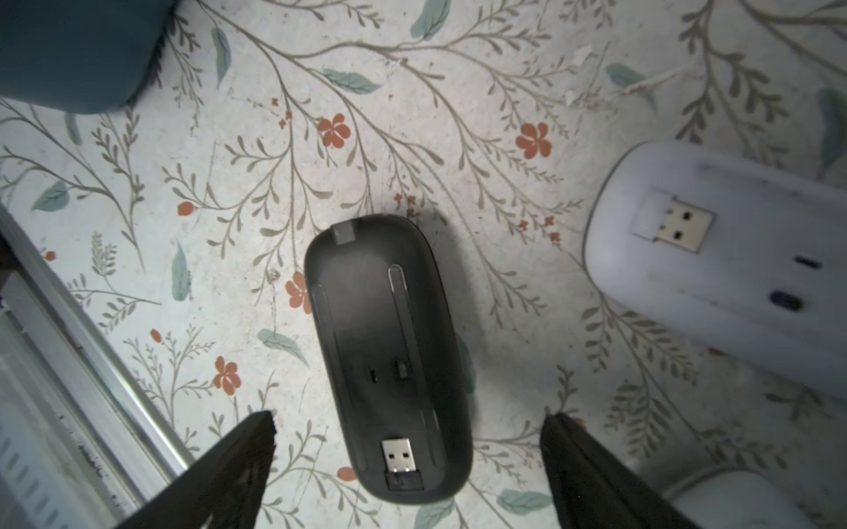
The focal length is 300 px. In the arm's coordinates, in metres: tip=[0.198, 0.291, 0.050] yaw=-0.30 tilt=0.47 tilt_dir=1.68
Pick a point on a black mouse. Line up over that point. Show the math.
Black mouse: at (389, 358)
Spot straight below the gripper: (419, 407)
Offset right in the picture ≈ -0.012 m
Offset up in the picture ≈ 0.017 m
Picture right, in the arm's axes = (cos(yaw), sin(yaw)) = (cos(-0.30), sin(-0.30)) = (0.955, -0.296)
Picture up, in the arm's axes = (-sin(yaw), cos(yaw)) = (0.296, 0.955)
Move = offset right · picture right + offset up · picture up = -0.012 · (0.955, -0.296) + 0.017 · (0.296, 0.955) = (-0.006, 0.020) m
New position = tip + move = (0.198, 0.291) + (-0.006, 0.020) = (0.192, 0.311) m
Distance to move = √((-0.006)² + 0.020²) = 0.021 m
Lined up to begin with (within 0.02 m)? 0.021 ≥ 0.02, so no
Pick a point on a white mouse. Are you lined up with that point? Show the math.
White mouse: at (715, 283)
Spot straight below the gripper: (419, 407)
Offset right in the picture ≈ 0.090 m
Offset up in the picture ≈ 0.045 m
Picture right, in the arm's axes = (cos(yaw), sin(yaw)) = (cos(-0.30), sin(-0.30)) = (0.955, -0.296)
Picture up, in the arm's axes = (-sin(yaw), cos(yaw)) = (0.296, 0.955)
Move = offset right · picture right + offset up · picture up = 0.090 · (0.955, -0.296) + 0.045 · (0.296, 0.955) = (0.099, 0.016) m
New position = tip + move = (0.198, 0.291) + (0.099, 0.016) = (0.297, 0.307) m
Distance to move = √(0.099² + 0.016²) = 0.100 m
Lined up (within 0.02 m)? 0.100 ≥ 0.02, so no
